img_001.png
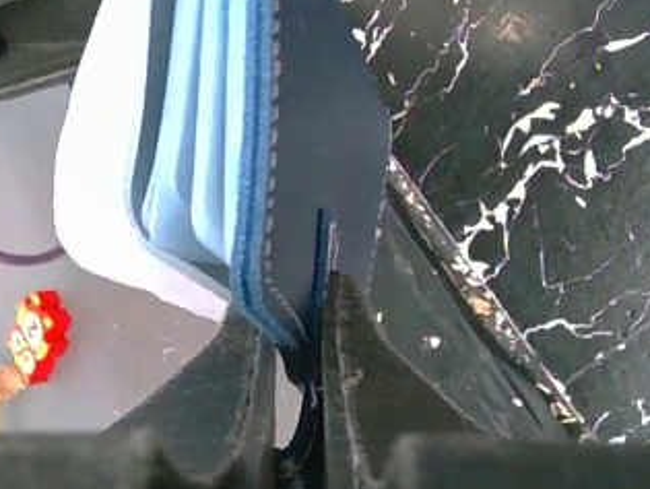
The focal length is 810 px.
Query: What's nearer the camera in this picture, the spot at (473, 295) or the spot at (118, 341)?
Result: the spot at (473, 295)
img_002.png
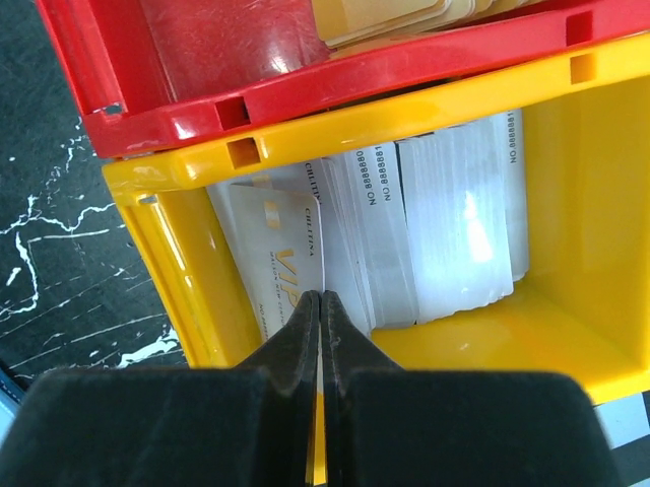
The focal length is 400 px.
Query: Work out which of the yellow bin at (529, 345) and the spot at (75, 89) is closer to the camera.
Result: the spot at (75, 89)
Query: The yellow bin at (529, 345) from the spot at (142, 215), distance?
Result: 161 millimetres
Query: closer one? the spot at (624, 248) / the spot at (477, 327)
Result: the spot at (624, 248)
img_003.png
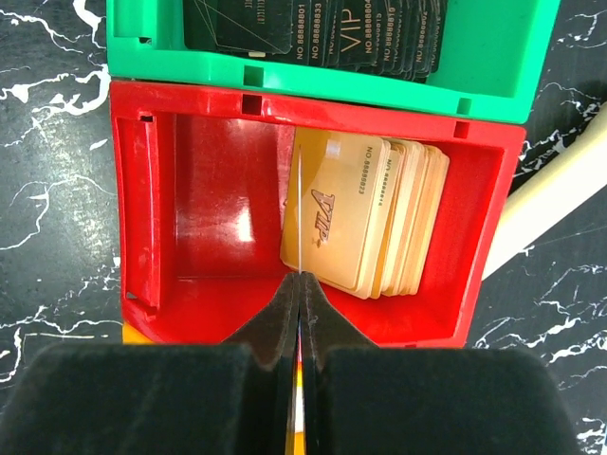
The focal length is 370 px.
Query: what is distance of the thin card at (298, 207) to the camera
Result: 223 millimetres
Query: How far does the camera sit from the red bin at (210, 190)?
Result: 214 millimetres
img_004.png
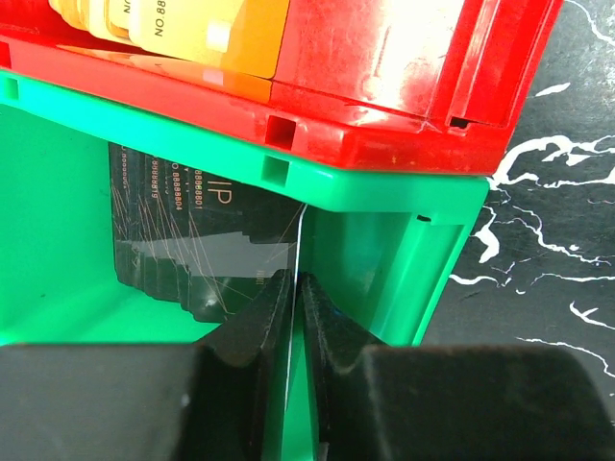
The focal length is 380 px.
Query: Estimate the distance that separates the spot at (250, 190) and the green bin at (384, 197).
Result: 78 millimetres
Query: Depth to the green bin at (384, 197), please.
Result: 100 millimetres
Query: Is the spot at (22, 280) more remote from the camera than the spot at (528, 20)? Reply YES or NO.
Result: YES
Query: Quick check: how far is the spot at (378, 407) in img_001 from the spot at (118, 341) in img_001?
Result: 544 millimetres
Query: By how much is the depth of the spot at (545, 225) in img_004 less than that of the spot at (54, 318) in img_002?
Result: 44 millimetres
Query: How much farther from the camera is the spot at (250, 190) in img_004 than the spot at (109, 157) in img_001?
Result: 39 millimetres
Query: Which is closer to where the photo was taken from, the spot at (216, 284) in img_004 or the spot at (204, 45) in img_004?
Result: the spot at (204, 45) in img_004
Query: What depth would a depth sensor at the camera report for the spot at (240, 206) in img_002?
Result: 169 millimetres
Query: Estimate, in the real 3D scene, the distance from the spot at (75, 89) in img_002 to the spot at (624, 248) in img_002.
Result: 192 millimetres
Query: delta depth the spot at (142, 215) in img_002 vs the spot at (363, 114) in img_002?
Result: 42 millimetres
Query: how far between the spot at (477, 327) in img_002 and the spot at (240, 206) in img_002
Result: 121 millimetres
